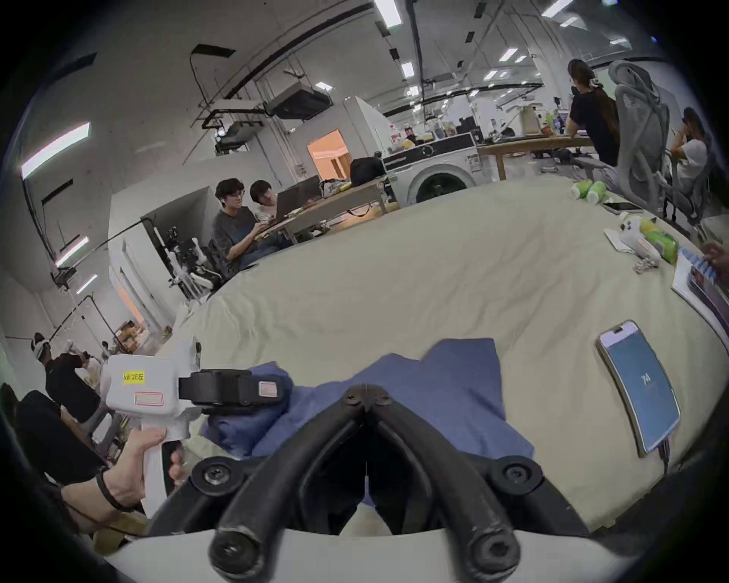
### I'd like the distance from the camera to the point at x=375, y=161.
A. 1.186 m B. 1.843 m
A.

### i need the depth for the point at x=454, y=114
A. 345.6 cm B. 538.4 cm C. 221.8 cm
B.

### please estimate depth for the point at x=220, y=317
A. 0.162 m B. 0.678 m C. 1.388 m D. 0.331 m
B.

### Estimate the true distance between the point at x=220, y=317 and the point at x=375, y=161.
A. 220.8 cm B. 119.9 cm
B.

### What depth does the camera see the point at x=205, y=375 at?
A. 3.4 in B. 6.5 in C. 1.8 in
B.

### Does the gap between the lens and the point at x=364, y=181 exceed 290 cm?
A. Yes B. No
B.

